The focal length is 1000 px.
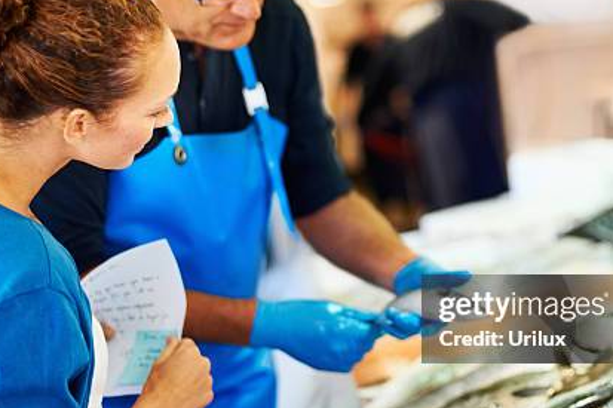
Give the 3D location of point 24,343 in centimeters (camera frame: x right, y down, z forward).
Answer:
(-28, 14, 100)

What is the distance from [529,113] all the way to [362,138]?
43cm

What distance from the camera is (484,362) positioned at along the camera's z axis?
1502mm

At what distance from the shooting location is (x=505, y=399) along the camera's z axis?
4.99 feet

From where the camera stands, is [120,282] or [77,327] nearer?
[77,327]

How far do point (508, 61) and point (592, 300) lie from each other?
1.62 feet

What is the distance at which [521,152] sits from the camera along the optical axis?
1.78 meters

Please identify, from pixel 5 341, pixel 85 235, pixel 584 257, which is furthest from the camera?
pixel 584 257

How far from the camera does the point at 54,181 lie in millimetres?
1322

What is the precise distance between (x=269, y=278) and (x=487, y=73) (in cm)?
56

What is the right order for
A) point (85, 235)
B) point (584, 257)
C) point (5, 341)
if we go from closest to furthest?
point (5, 341)
point (85, 235)
point (584, 257)

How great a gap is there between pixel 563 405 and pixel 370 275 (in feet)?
1.37

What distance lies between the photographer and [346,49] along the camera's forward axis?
1.89 meters

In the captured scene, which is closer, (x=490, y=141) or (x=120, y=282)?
(x=120, y=282)

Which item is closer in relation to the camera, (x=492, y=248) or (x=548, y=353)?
(x=548, y=353)

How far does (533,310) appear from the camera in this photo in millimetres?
1407

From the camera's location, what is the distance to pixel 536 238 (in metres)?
1.86

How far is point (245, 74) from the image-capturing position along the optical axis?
1490mm

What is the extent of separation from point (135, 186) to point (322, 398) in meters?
0.53

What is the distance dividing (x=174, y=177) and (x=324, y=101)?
358 mm

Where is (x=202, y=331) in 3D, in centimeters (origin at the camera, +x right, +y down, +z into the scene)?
(-15, 19, 147)

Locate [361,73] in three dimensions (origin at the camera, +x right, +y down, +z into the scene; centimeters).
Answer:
(11, -26, 199)

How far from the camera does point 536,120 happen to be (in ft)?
5.63
